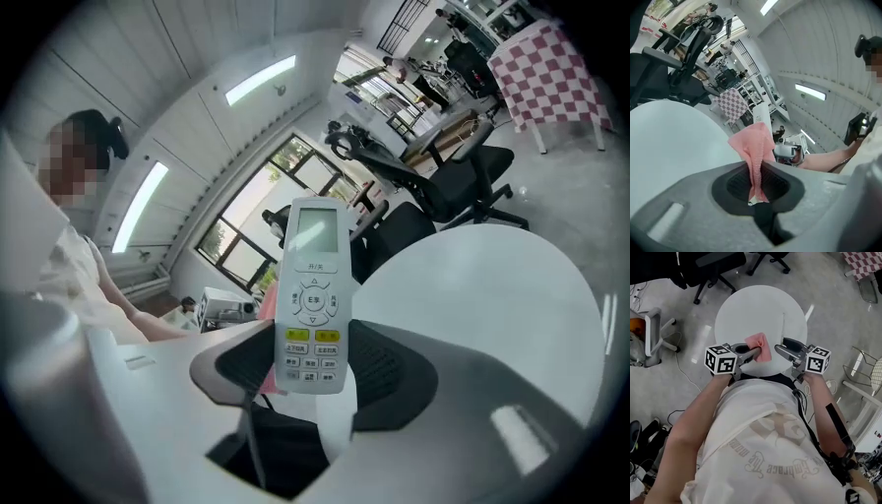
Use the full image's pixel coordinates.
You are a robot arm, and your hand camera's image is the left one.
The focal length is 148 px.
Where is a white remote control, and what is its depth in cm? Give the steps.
Pixel: (313, 295)
Edges: (279, 291), (351, 300)
Apparent size = sqrt((351 - 279)^2 + (300 - 291)^2) = 73 px
Physical size ≈ 4.7 cm
Depth = focal length * physical size / apparent size = 148 * 4.7 / 73 = 9.5 cm
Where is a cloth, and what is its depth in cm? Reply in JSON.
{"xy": [266, 309], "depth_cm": 15.5}
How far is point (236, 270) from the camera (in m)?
3.088
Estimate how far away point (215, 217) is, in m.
2.939
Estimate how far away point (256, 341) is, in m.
0.068
